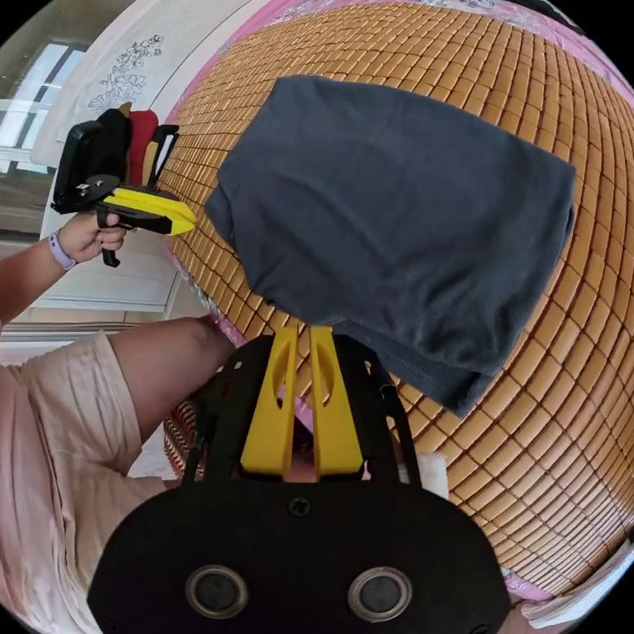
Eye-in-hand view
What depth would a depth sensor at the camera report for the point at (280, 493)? About 44mm.
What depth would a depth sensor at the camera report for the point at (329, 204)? About 249mm.
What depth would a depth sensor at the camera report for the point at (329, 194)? About 249mm.
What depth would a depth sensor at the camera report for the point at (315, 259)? About 253mm.
